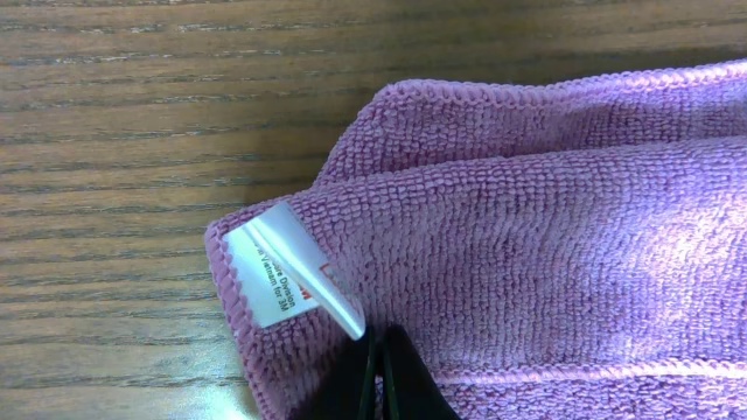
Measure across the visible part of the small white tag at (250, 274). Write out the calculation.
Actual span ≈ 1.9 cm
Endpoints: (228, 250), (291, 317)
Span in pixels = √((291 − 228)² + (317 − 250)²) = 92 px
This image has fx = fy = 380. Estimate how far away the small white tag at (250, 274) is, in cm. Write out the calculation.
Depth = focal length × actual span / span in pixels = 380 × 1.9 / 92 = 7.8 cm
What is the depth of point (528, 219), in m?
0.084
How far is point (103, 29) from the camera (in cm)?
9.0
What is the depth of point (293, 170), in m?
0.095
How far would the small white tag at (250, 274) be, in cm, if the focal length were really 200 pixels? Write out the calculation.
Depth = focal length × actual span / span in pixels = 200 × 1.9 / 92 = 4.1 cm
